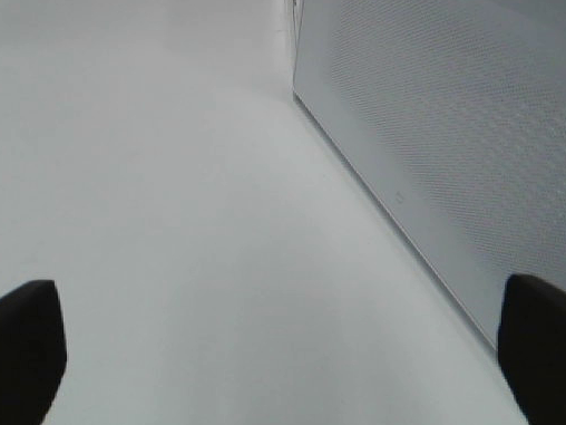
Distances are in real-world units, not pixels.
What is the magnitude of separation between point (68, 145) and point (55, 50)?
14.0 cm

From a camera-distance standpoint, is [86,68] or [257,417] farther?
[86,68]

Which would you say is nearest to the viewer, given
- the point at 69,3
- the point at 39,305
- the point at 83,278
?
the point at 39,305

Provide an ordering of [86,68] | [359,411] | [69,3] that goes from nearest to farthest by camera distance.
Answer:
[359,411] < [86,68] < [69,3]

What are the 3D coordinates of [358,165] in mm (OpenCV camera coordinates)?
(65, -41, 474)

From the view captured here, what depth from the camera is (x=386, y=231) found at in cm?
44.4

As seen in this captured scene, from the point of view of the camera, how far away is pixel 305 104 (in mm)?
522

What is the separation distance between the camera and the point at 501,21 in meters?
0.29

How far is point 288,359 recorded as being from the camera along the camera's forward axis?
37.4cm

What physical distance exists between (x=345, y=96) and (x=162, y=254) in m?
0.20

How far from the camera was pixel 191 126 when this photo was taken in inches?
19.80

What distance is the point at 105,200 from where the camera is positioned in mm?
445

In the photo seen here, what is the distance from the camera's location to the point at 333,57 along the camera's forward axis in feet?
1.48

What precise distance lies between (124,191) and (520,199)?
0.30 meters

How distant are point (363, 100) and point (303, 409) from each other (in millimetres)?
231

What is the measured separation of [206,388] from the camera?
1.176 feet

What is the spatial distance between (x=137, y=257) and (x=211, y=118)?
160 mm

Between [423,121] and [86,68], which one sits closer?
[423,121]

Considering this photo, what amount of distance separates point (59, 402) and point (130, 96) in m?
0.29

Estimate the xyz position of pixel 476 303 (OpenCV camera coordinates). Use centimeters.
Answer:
(13.6, 6.4, 39.3)

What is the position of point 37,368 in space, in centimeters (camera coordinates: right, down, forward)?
(-4.8, 3.0, 11.0)

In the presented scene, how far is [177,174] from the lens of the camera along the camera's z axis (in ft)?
1.53

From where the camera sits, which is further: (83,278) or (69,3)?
(69,3)
